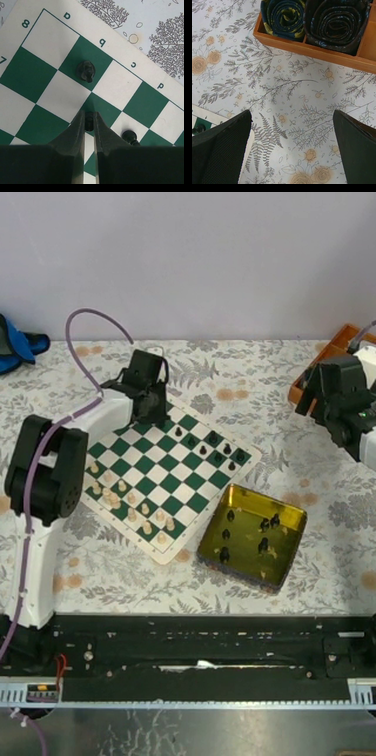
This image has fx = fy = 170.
The axial distance from the jaws to the orange compartment tray seen at 359,61 is 11.0 centimetres.
Relative to the gripper, the orange compartment tray seen at 359,61 is on the right.
